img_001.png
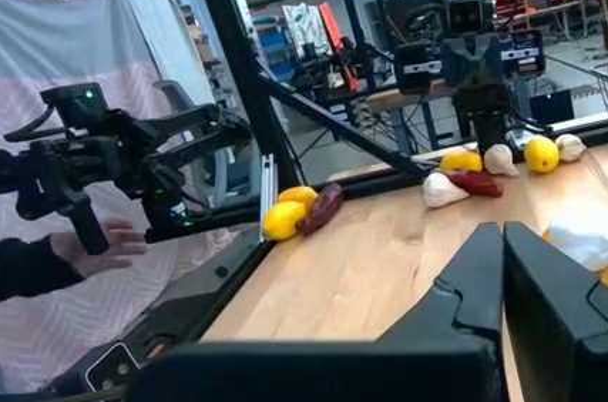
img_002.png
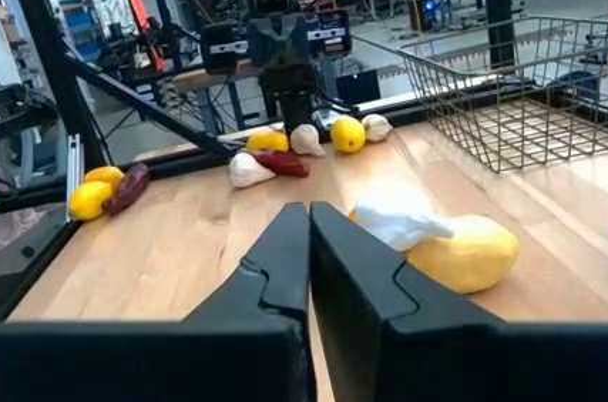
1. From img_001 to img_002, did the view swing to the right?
yes
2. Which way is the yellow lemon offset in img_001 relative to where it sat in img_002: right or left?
right
